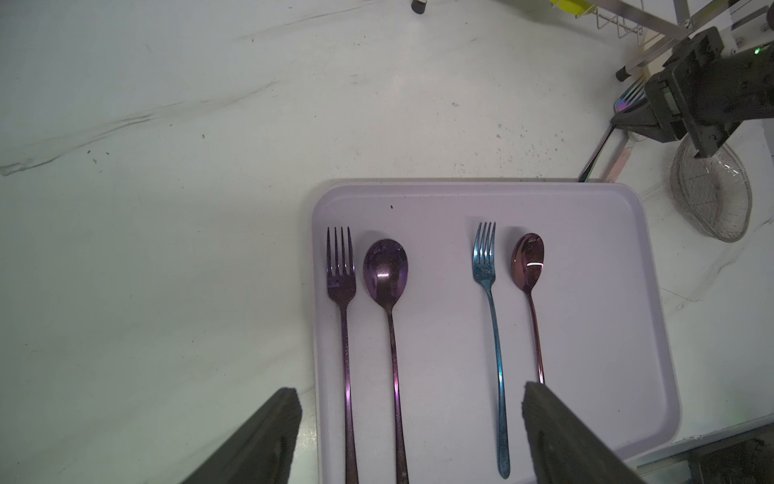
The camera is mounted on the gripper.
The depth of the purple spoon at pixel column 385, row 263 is 227 mm.
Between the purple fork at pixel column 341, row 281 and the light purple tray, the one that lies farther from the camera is the light purple tray.
